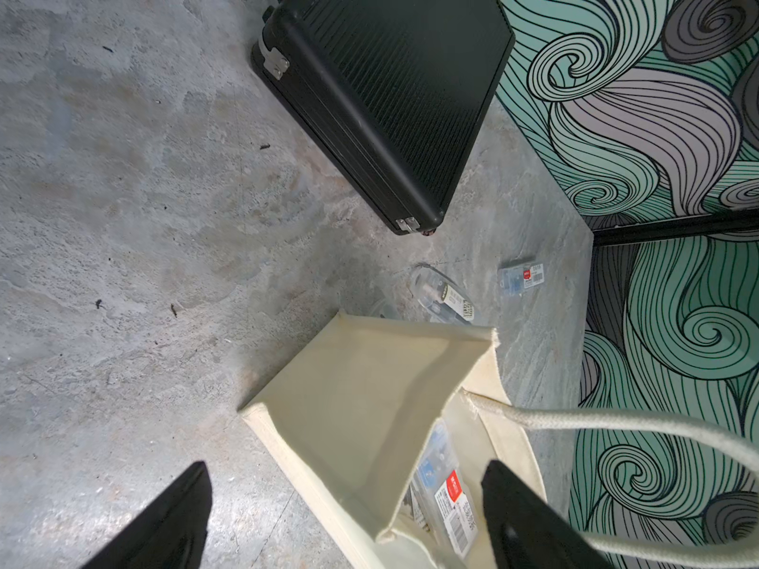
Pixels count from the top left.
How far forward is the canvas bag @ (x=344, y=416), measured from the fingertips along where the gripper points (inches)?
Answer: Roughly 3.1in
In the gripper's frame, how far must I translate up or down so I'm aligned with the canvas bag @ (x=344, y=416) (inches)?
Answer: 2.5in down
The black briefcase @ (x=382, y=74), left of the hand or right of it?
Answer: Right
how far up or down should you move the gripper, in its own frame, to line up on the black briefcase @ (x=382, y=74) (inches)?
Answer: 4.7in up
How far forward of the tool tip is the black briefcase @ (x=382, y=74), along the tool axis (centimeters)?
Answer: Roughly 25.4cm
